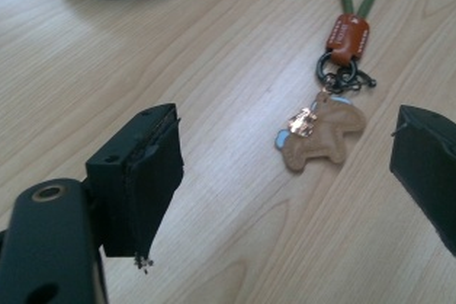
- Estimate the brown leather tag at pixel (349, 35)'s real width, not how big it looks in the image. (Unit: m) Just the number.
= 0.024
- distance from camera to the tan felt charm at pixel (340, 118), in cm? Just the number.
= 19.6
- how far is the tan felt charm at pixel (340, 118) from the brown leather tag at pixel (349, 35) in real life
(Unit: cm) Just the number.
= 6.4
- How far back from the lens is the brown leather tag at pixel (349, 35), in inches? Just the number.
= 8.6
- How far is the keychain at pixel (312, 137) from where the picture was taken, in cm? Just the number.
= 19.2
